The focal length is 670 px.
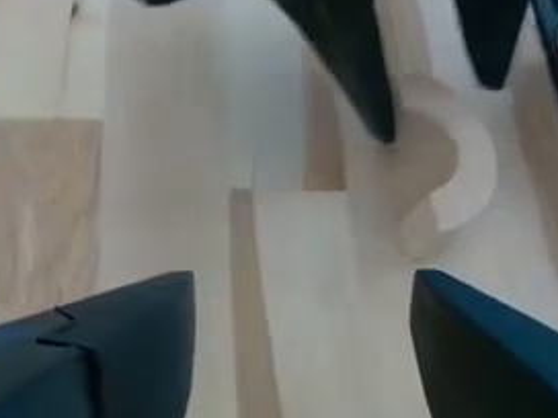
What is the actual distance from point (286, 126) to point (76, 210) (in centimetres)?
8.3

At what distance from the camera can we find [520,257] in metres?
0.248

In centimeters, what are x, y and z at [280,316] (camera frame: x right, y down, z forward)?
(0.0, 3.5, 22.0)

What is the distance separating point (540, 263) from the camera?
0.249m

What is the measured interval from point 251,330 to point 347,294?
3.6 cm

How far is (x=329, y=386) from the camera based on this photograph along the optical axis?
8.44 inches

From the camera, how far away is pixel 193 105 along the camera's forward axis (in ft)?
0.802

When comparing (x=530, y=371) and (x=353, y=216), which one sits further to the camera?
(x=353, y=216)

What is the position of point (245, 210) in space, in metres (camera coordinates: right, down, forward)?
(-0.012, 0.000, 0.232)

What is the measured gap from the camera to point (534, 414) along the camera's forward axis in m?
0.071

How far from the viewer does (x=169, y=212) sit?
0.741 ft

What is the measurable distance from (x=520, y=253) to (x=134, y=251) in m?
0.139

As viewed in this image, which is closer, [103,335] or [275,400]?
[103,335]

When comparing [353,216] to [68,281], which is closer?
[68,281]

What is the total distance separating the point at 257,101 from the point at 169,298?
16.6 cm

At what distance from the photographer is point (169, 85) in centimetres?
24.6

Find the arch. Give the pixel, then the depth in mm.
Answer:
[452,181], 233 mm

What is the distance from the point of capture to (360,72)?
21.1 cm
